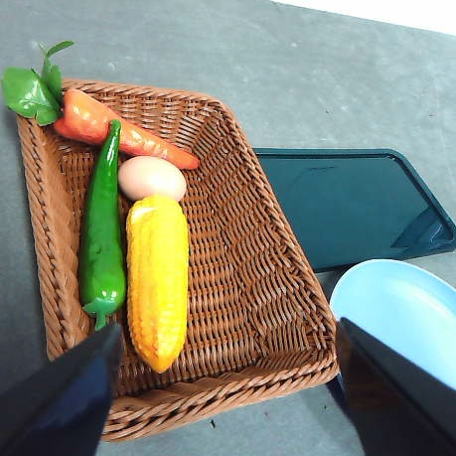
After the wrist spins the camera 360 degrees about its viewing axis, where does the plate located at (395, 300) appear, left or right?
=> Right.
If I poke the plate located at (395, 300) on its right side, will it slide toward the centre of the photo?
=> Yes.
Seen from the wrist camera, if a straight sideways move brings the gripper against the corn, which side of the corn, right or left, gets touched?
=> Right.
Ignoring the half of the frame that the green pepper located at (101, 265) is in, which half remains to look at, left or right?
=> Right.
